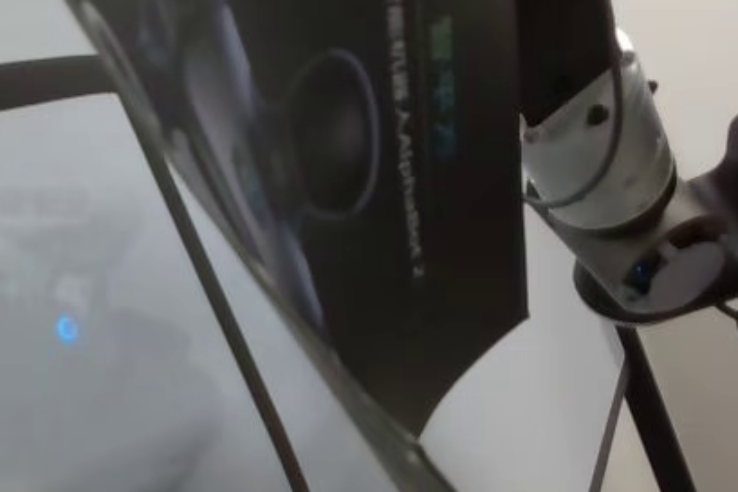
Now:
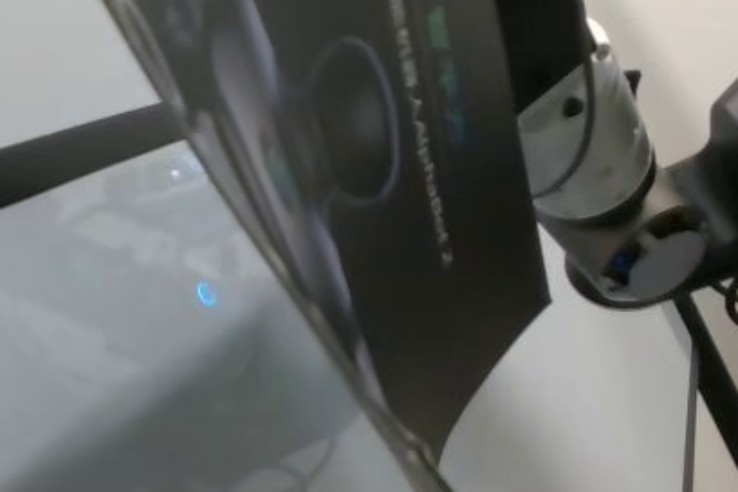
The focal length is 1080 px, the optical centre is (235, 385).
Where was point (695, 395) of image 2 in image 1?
[620, 402]
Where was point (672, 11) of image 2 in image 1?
[638, 13]
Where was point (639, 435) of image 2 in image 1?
[547, 426]
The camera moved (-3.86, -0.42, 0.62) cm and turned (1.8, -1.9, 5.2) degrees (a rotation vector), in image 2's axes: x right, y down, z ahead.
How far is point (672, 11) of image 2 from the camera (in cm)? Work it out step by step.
In image 1: (638, 13)
Lens distortion: small
Without the rotation = (638, 13) rotated by (-1.8, 1.9, -5.2) degrees = (641, 10)
Shift in x = 641 - 672 = -31 px
Pixels from centre = 641 - 235 = 406 px
Depth = (focal length * move right - pixels from centre * move ahead) / shift = (1080 * (-3.86) - 406 * 0.62) / (-31) = (-4168.8 - 251.72) / (-31) = -4420.52 / (-31) = 142.6 cm
